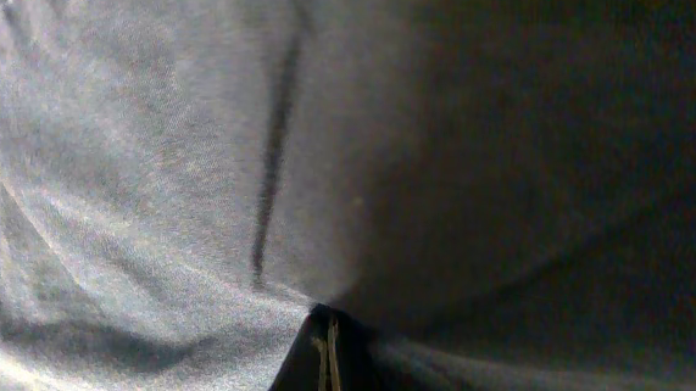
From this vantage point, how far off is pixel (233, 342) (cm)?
11.3

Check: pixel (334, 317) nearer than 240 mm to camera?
Yes

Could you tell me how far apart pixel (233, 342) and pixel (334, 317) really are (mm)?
37

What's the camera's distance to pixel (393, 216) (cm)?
8.7

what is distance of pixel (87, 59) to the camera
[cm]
10.6

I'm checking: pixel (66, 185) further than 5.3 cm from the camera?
Yes

